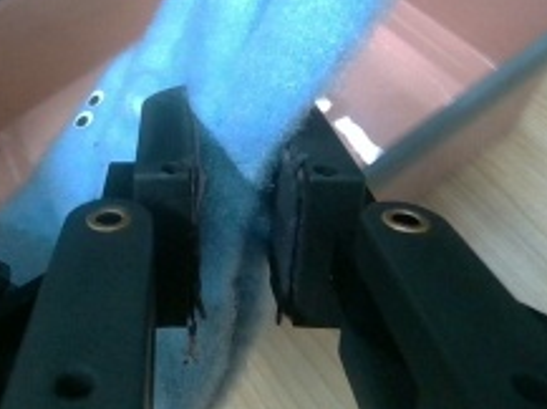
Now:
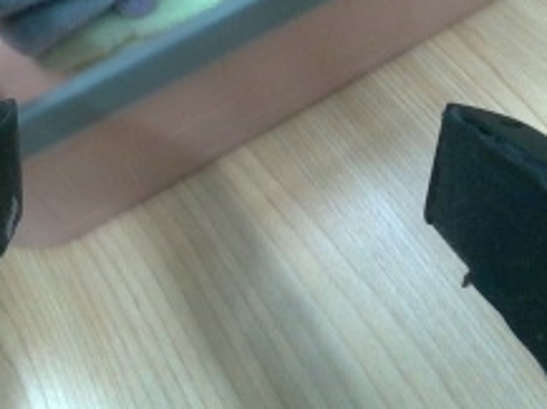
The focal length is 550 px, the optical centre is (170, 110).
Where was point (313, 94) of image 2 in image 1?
hidden
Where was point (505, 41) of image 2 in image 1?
[522, 172]
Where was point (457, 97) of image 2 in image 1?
[482, 232]
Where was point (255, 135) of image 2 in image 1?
hidden
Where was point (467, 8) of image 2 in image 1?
[483, 146]
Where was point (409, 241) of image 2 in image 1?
hidden
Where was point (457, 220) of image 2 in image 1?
on the gripper
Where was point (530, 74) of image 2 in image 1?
out of view
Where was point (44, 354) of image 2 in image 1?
out of view
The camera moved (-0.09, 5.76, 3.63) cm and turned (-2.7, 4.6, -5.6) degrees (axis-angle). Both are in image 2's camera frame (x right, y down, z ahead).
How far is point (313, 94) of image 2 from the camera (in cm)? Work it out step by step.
Match in image 1: hidden, so can't triangulate
Depth ≈ 20.6 cm
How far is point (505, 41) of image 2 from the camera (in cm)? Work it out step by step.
Match in image 1: (522, 172)
Lens distortion: small
With the camera's turn undone = (522, 172) rotated by (2.7, -4.6, 5.6) degrees = (455, 174)
Disparity in y = 174 − 41 = 133 px
Pixels from centre = 174 − 110 = 64 px
Depth = (focal length × move down − pixels from centre × move ahead) / disparity = (550 × 5.76 − 64 × 3.63) / 133 = (3168 − 232.32) / 133 = 2935.68 / 133 = 22.1 cm
